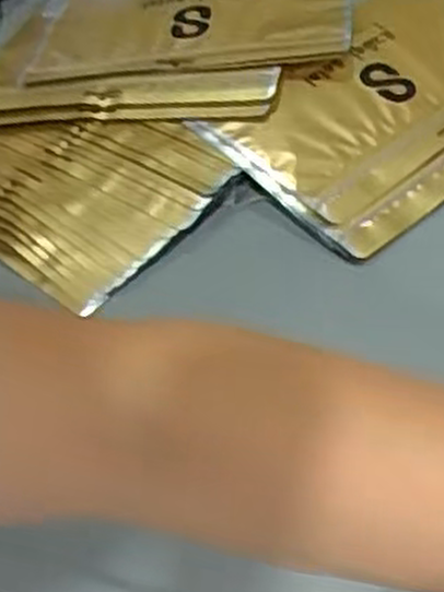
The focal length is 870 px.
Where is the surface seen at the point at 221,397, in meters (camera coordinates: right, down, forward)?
(0.000, 0.032, 0.272)

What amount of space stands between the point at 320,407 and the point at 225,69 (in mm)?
411

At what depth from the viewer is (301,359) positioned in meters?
0.286

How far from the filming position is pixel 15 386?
26.5 centimetres

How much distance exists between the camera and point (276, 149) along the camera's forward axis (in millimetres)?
593

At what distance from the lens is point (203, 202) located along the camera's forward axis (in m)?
0.578

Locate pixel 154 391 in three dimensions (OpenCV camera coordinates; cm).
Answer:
(-2.1, 3.0, 27.2)

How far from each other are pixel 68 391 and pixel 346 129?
0.383 metres

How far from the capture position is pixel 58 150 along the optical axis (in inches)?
25.03

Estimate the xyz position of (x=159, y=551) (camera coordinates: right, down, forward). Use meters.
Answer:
(-0.030, 0.122, 0.406)

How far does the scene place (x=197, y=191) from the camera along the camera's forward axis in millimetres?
582

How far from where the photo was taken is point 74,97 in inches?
25.71

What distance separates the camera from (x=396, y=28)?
2.175 ft

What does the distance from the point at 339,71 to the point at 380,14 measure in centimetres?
7.7

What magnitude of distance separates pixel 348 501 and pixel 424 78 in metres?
0.448

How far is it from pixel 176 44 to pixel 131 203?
0.489 feet

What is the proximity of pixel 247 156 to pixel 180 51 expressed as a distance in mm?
120

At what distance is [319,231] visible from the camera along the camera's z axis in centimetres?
56.1
